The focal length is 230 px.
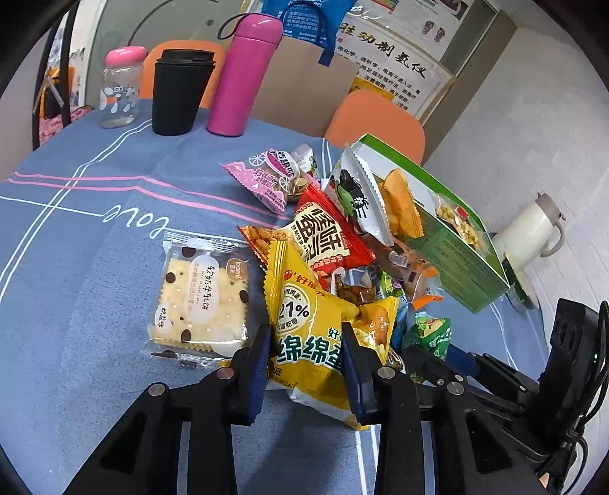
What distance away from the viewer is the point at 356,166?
0.162m

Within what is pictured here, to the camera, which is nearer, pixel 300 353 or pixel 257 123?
pixel 300 353

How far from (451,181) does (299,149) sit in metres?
0.941

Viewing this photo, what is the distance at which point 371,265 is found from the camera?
7.74 inches

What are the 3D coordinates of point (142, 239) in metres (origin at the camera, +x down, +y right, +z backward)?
(-0.022, -0.126, -0.148)

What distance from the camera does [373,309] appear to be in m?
0.130

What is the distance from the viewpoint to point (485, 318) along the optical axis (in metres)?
0.282

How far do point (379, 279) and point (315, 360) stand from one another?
10.5 cm

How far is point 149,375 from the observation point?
10.1 centimetres

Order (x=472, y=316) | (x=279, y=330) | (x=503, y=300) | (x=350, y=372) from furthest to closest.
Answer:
1. (x=503, y=300)
2. (x=472, y=316)
3. (x=279, y=330)
4. (x=350, y=372)

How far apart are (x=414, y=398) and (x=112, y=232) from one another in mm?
216

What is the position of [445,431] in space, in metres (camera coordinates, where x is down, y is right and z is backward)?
(0.052, 0.044, -0.051)

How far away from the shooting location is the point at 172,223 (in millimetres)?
169

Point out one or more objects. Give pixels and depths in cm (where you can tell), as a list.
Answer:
- white kettle (529,232)
- blue tablecloth (95,236)
- yellow cake packet (308,316): 10.7 cm
- cracker packet (202,301): 13.0 cm
- glass bottle (120,88)
- pink packet (263,179): 19.3 cm

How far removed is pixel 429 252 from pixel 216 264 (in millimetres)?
229

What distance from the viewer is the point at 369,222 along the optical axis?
0.168 m

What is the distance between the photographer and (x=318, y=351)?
0.100m

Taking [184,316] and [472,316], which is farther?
[472,316]
